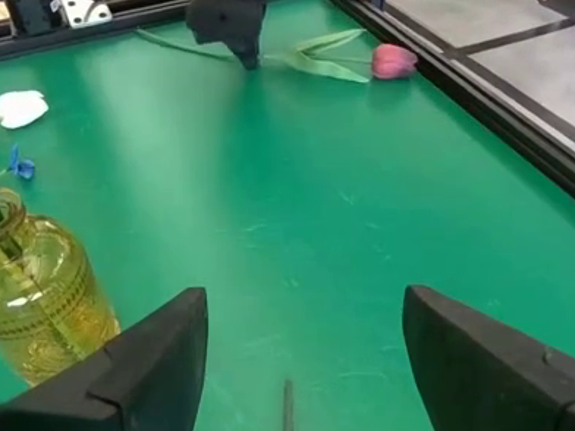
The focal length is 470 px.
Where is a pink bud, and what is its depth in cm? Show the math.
Pixel: (395, 59)
Edges: (371, 61), (415, 61)
Span in the image = 415 - 371 = 44 px
Physical span ≈ 4.5 cm
Depth = focal length × physical span / span in the image = 470 × 4.5 / 44 = 48.1 cm
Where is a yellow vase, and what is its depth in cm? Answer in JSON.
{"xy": [27, 293], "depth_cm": 21.9}
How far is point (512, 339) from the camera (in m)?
0.08
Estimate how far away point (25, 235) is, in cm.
21.6
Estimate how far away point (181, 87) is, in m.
0.50
